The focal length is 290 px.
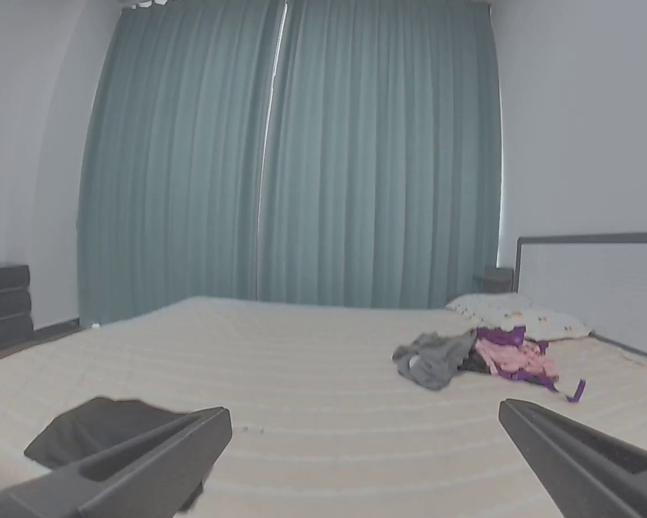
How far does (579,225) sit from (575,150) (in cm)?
37.8

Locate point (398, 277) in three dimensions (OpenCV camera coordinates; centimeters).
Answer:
(50.7, 12.6, 194.5)

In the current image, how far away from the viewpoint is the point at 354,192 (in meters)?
1.945

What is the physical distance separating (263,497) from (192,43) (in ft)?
9.239

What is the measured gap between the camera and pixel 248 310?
148.2 centimetres

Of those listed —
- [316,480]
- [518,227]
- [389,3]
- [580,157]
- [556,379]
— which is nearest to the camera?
[316,480]

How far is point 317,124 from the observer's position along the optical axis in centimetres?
194.0

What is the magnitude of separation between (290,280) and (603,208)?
1.800 meters

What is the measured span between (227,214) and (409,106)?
4.834 ft

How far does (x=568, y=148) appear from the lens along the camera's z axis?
1.134 m

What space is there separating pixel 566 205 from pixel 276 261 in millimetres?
1743

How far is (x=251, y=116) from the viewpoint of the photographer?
1959 millimetres

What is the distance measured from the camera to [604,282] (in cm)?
88.8

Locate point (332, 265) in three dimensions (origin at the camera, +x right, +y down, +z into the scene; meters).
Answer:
(0.060, 0.044, 1.966)

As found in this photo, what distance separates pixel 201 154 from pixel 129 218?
749mm

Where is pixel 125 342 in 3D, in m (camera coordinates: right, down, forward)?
(-0.658, 0.270, 0.868)

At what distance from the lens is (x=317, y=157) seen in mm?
1950

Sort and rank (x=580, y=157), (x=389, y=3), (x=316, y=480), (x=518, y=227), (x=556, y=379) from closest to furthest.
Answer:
(x=316, y=480), (x=556, y=379), (x=580, y=157), (x=518, y=227), (x=389, y=3)

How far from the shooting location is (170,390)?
611 millimetres

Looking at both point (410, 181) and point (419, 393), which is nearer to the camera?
point (419, 393)

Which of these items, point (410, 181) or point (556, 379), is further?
point (410, 181)

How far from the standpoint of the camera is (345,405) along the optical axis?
0.602 m

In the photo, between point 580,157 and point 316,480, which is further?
point 580,157
